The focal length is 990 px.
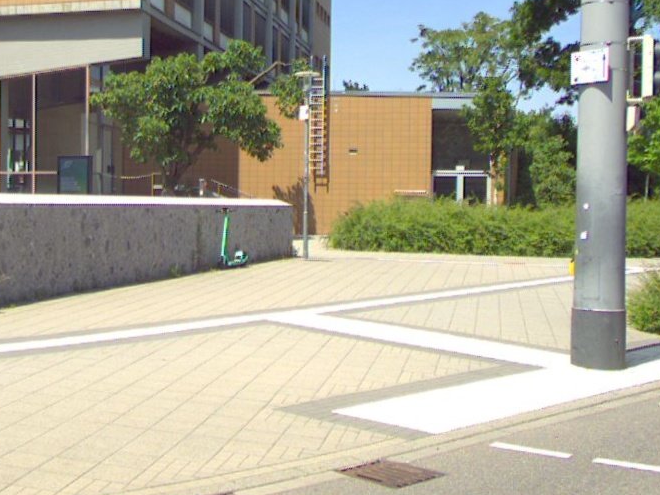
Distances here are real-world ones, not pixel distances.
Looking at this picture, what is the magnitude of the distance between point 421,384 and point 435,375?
1.68 ft

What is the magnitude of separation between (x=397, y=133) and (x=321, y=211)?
148 inches

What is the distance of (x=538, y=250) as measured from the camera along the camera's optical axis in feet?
92.3

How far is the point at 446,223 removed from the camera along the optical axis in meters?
28.6

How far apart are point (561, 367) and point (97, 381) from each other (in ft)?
14.9

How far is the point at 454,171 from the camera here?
36395mm

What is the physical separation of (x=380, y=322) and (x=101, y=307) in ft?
11.5

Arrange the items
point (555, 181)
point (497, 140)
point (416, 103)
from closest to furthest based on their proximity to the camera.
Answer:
1. point (497, 140)
2. point (416, 103)
3. point (555, 181)

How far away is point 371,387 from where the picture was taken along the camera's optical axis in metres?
8.62

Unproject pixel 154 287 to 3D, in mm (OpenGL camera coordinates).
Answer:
(-2679, -589, -14980)

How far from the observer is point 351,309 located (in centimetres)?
1342

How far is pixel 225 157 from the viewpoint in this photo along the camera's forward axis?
36.4 meters

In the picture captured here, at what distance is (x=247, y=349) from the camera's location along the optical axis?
998 cm

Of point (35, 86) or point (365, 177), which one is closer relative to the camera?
point (365, 177)

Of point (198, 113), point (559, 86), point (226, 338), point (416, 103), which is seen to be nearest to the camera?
point (226, 338)

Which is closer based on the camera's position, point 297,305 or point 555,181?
point 297,305

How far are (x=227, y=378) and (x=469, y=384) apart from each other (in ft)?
6.93

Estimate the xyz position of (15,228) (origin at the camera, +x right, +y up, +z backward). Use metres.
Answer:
(-4.17, 0.23, -12.73)

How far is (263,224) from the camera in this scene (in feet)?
71.4

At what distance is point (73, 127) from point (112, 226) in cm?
2327

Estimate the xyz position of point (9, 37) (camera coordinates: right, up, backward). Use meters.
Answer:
(-11.18, 7.09, -33.41)

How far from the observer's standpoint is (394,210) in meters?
29.8

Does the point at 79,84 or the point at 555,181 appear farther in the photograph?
the point at 555,181
